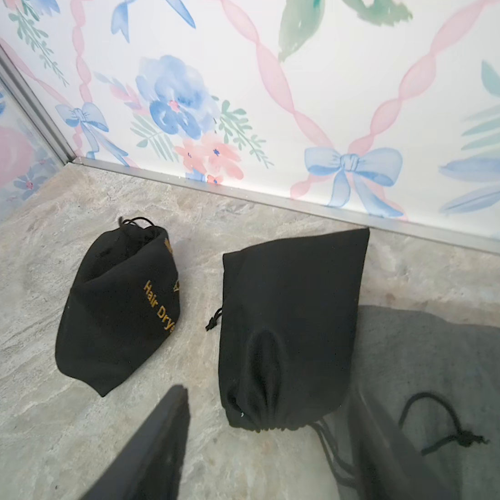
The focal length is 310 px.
The lateral correction needed for the grey cloth pouch at pixel (416,353) is to the right.
The black drawstring pouch at pixel (119,319) is positioned to the gripper's left.
